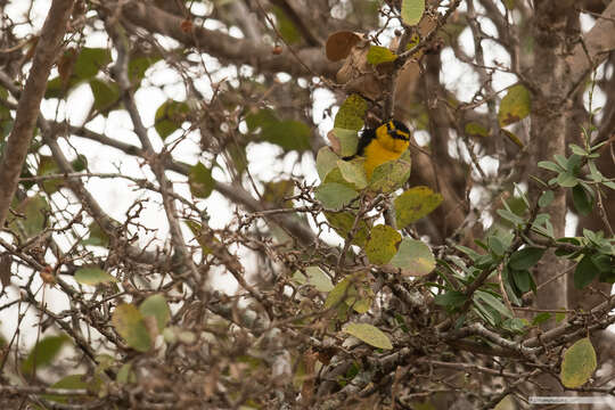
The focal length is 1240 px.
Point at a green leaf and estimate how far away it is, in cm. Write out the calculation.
Location: (577, 363)
Opposite edges: (568, 387), (588, 337)
Span in the image = √((588 - 568)² + (387 - 337)²) = 54 px
Actual span ≈ 4.4 cm
Depth = focal length · actual span / span in the image = 1240 · 4.4 / 54 = 101.0 cm
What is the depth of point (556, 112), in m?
1.506
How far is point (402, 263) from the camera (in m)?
1.048
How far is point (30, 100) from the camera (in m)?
1.058
